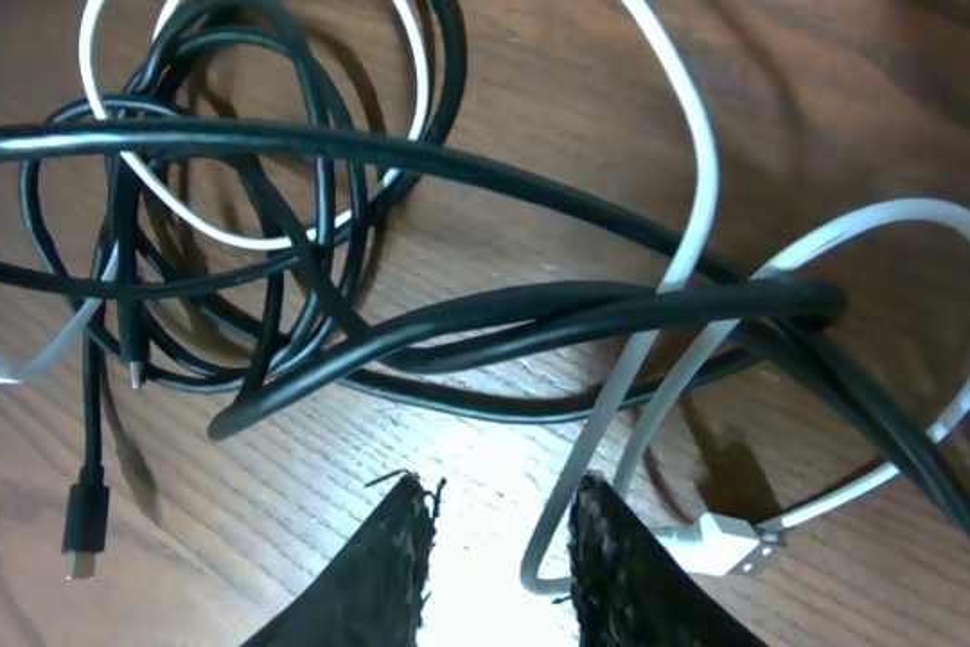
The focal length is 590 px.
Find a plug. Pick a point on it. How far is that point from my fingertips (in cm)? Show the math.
Where the fingertips would meet: pixel (485, 535), depth ≈ 9.5 cm
Plug: pixel (87, 513), depth ≈ 18.0 cm
Ahead = object depth - fingertip depth = 18.0 - 9.5 = 8.5 cm
Right of the fingertips ≈ -12.5 cm
Down from the fingertips ≈ 2.5 cm
Straight-line distance = √(ahead² + right² + down²) = √(8.5² + (-12.5)² + 2.5²) = 15.3 cm
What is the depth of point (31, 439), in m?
0.20
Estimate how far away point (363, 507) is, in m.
0.17
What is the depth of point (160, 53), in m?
0.16
